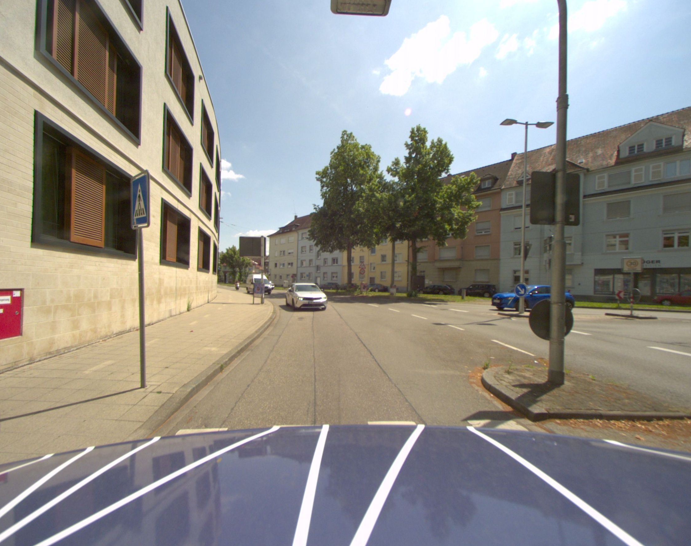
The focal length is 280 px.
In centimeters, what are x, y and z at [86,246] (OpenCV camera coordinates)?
(-539, -56, 549)

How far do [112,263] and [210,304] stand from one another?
32.9 feet

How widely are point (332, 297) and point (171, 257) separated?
16192 mm

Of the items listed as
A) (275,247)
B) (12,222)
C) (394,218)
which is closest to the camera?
(12,222)

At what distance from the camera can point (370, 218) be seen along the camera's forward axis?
27.1m

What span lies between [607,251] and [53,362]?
40.5m

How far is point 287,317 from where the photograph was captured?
12754 mm

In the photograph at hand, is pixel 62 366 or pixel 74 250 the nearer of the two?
pixel 62 366

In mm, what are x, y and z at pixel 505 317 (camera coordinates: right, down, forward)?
(6920, 1942, 12736)

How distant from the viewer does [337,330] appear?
909 cm

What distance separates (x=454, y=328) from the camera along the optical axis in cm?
977

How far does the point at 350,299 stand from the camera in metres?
23.2

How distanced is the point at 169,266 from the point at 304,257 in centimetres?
5524

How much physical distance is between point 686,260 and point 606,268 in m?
4.94

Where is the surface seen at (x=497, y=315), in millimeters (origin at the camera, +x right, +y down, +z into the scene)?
(6868, 1967, 13262)

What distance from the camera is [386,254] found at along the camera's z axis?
48.5m

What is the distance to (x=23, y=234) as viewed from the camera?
13.1 feet

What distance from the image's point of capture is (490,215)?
3772cm

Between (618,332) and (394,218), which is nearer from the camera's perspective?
(618,332)

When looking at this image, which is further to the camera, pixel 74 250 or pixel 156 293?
pixel 156 293

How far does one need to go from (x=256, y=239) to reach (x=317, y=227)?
676 inches

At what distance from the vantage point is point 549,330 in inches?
162

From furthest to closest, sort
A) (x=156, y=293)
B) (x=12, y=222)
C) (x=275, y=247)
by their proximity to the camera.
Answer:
(x=275, y=247), (x=156, y=293), (x=12, y=222)
